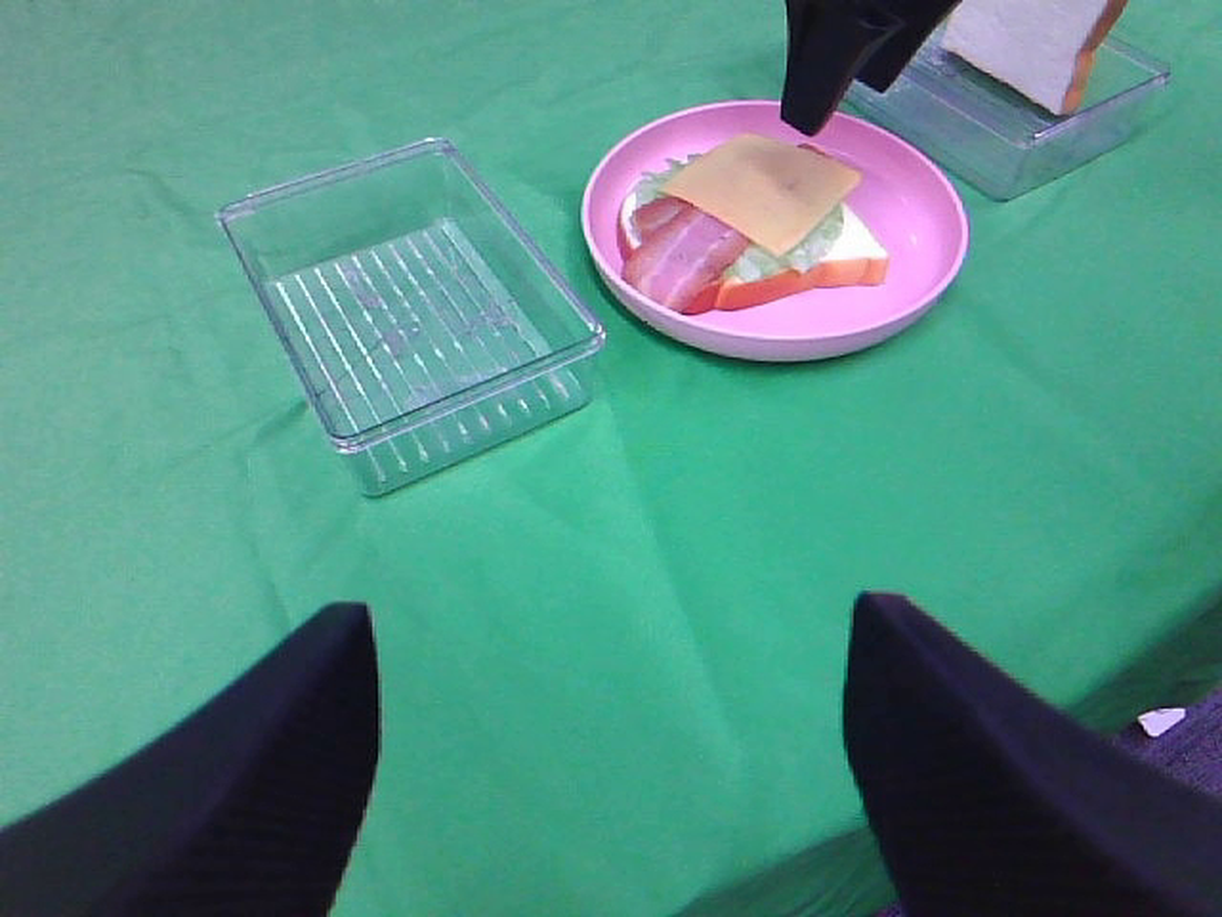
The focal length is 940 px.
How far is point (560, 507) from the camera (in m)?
0.432
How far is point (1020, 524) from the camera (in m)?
0.425
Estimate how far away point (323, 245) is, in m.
0.542
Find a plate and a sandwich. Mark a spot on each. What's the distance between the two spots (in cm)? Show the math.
Plate: pixel (905, 199), depth: about 55.2 cm
Sandwich: pixel (749, 224), depth: about 50.8 cm
Gap across the image: about 10.0 cm
Depth gap = 55.2 - 50.8 = 4.4 cm
Total distance = sqrt(gap across the image^2 + depth gap^2) = sqrt(10.0^2 + 4.4^2) = 10.9 cm
